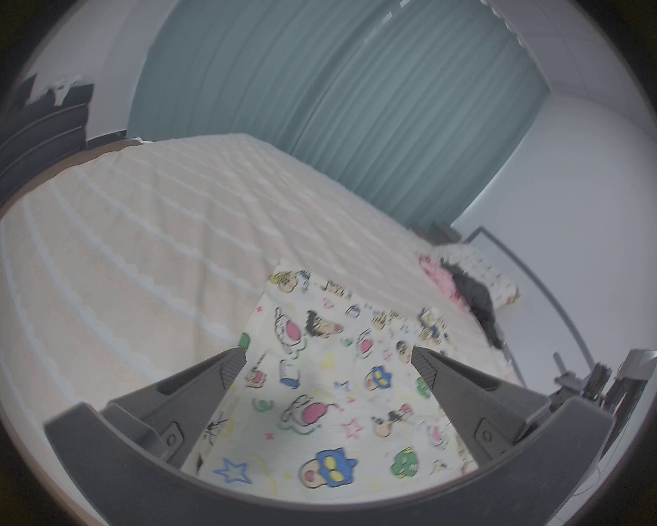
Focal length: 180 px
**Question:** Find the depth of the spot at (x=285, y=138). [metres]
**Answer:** ~1.108 metres

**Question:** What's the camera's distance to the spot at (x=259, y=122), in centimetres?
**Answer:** ~101.5 centimetres

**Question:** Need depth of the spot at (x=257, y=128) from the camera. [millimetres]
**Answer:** ~1042 millimetres

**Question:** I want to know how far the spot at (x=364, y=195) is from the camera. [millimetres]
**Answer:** ~1424 millimetres

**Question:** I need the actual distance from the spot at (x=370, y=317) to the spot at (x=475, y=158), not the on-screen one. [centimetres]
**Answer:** ~184.2 centimetres

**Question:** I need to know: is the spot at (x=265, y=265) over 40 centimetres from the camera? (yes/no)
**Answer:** No

